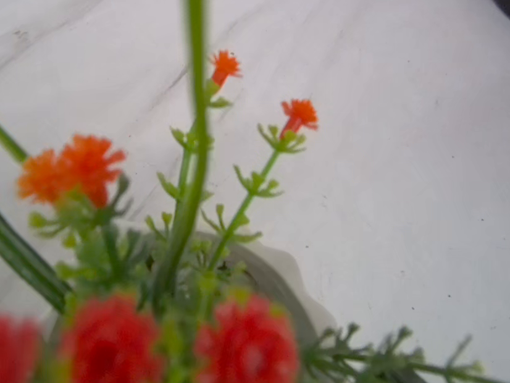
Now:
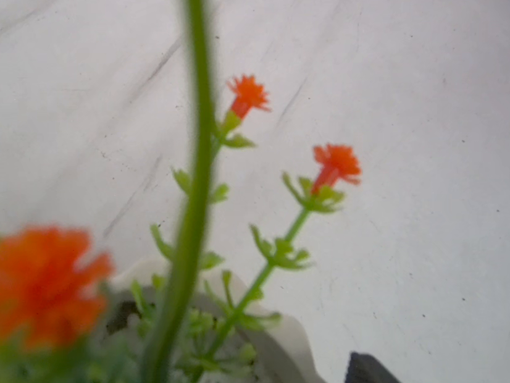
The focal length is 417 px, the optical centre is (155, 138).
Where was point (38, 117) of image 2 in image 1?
[69, 116]
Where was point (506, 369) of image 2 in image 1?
[486, 359]
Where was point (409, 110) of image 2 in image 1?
[404, 127]
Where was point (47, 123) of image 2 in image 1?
[77, 122]
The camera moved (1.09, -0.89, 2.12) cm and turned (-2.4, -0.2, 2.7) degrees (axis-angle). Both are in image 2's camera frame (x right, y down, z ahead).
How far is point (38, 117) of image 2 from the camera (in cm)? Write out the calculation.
Match in image 1: (69, 116)
Lens distortion: small
Without the rotation = (69, 116) rotated by (2.4, 0.2, -2.7) degrees = (69, 103)
Disparity in x = 69 − 38 = 31 px
Pixels from centre = 69 − 155 = -86 px
Depth = (focal length × move right − pixels from centre × move ahead) ÷ disparity = (417 × 1.09 − (-86) × 2.12) ÷ 31 = (454.53 − (-182.32)) ÷ 31 = 636.85 ÷ 31 = 20.5 cm
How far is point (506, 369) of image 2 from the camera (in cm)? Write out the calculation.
Match in image 1: (486, 359)
Lens distortion: small, but non-square pixels can throw off triangulation
Depth ≈ 16.2 cm
